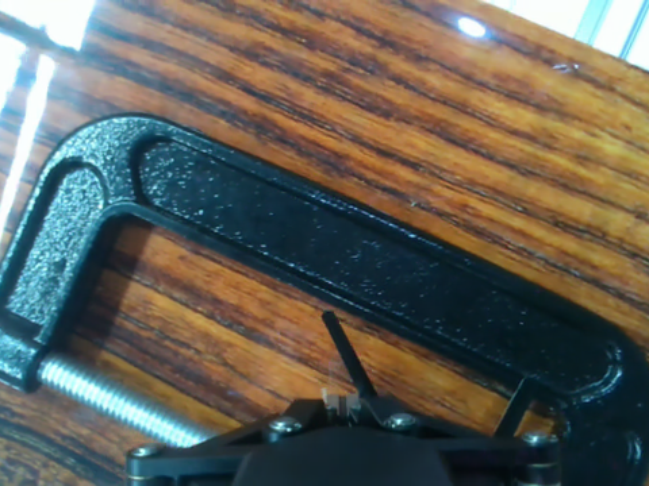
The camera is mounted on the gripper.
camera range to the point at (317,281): 10.6 inches
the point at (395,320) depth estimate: 10.5 inches
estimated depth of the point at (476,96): 10.7 inches
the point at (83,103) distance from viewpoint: 11.4 inches
